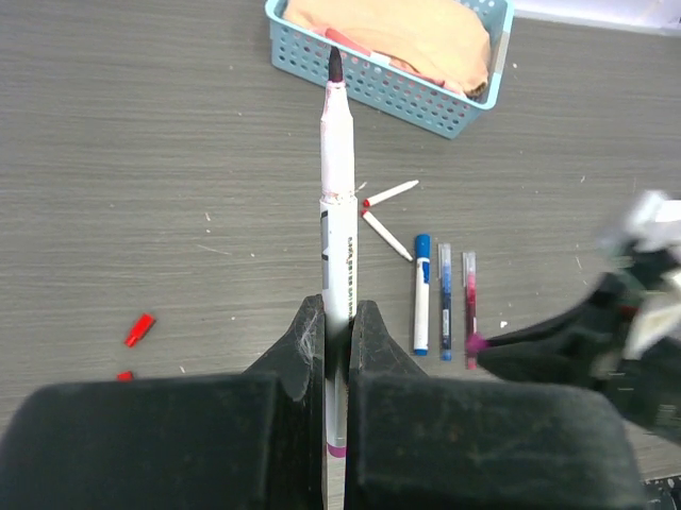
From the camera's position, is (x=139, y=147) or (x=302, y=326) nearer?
(x=302, y=326)

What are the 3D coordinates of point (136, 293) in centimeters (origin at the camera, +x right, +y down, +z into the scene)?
(-20.9, 3.8, 42.4)

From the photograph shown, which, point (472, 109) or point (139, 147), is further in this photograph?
point (472, 109)

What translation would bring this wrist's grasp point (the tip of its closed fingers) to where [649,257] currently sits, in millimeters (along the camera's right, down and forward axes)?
(146, -17, 43)

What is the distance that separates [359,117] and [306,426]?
547 millimetres

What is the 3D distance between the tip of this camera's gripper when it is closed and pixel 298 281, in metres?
0.32

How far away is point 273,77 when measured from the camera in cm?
54.7

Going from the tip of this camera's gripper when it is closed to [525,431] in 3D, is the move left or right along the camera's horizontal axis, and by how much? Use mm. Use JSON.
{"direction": "right", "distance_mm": 17}

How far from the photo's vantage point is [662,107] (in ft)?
2.29

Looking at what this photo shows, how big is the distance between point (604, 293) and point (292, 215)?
332 mm

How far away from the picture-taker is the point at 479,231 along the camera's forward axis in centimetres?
53.8

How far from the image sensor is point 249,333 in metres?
0.43

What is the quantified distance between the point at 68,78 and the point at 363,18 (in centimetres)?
35.9

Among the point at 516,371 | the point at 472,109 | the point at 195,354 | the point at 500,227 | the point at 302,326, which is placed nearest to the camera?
the point at 302,326

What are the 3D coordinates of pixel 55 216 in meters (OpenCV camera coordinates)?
(-0.298, -0.043, 0.431)

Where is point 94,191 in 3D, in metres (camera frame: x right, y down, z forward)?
(-0.267, -0.071, 0.448)

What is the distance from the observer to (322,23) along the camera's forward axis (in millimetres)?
494

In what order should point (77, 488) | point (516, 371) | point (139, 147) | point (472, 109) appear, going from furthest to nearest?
point (472, 109) → point (139, 147) → point (516, 371) → point (77, 488)

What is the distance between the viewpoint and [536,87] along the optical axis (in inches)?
25.50

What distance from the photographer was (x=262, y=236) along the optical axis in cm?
47.2

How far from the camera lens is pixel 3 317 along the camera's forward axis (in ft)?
1.28

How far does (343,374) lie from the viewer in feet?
0.41

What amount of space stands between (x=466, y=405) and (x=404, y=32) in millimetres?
579

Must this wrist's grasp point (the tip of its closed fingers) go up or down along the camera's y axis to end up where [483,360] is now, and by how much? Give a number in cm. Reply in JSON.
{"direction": "down", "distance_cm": 6.4}

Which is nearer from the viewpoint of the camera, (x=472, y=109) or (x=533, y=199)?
(x=472, y=109)

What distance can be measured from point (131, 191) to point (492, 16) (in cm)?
53.8

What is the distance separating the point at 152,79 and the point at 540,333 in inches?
20.01
